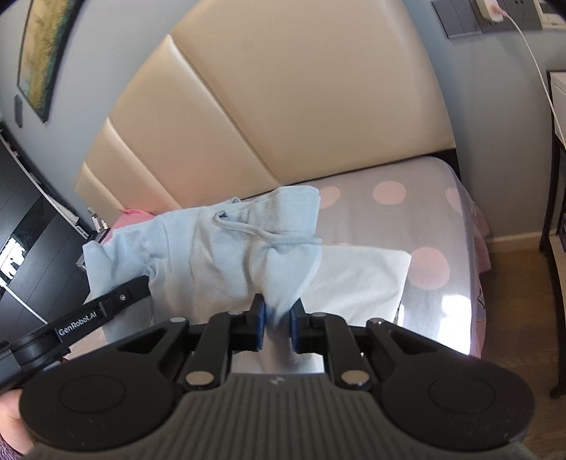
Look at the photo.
I need to know if the spot at (x=327, y=287) is closer than 0.1 meters to the camera.
No

Give the pixel coordinates of the folded white garment.
(x=357, y=283)

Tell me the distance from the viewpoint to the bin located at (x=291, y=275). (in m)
The camera can't see the bin from here.

Please estimate how far the polka-dot sheet located at (x=424, y=219) lies from the spot at (x=214, y=73). (in m)
Around 0.545 meters, point to point.

How far from the camera would you say the spot at (x=493, y=336) is? (in m)
0.560 meters from the camera.

